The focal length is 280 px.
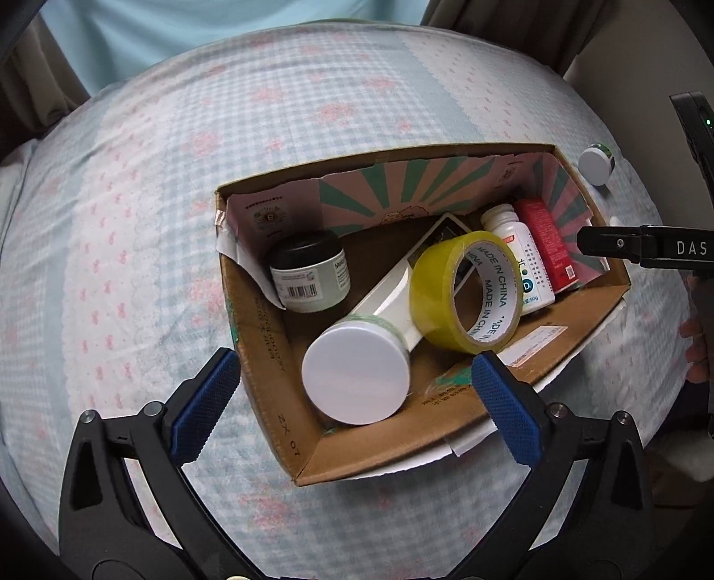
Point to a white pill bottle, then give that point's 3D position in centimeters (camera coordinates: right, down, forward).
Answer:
(518, 254), at (15.0, -2.0, 22.3)

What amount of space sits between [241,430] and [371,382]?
11.7 cm

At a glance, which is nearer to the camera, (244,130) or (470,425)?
(470,425)

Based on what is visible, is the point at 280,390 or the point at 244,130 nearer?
the point at 280,390

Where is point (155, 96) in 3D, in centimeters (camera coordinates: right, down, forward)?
(-34.9, -31.2, 29.9)

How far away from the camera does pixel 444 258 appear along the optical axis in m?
0.18

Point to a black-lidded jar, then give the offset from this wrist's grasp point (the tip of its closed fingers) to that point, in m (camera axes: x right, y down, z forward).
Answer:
(308, 272), offset (-0.032, -0.037, 0.054)

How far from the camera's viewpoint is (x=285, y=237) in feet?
0.68

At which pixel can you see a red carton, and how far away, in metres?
(545, 241), 0.225 metres

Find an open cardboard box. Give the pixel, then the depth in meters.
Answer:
(268,402), 0.122 meters

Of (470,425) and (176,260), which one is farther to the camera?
(176,260)

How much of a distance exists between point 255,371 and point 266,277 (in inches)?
3.32

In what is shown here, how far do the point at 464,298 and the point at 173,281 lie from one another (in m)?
0.27

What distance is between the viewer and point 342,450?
13.1cm

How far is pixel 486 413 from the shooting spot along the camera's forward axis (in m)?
0.12

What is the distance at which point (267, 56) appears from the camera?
1.147 ft

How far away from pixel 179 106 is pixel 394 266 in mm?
397

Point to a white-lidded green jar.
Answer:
(357, 379)

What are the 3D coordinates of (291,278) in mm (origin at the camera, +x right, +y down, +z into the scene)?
(-45, 2, 185)

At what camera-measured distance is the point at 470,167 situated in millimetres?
201

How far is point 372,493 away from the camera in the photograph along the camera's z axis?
0.561ft

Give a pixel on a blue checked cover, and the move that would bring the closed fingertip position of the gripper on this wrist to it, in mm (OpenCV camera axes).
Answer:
(223, 134), offset (-163, -209, 146)

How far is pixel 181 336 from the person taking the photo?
19.6cm
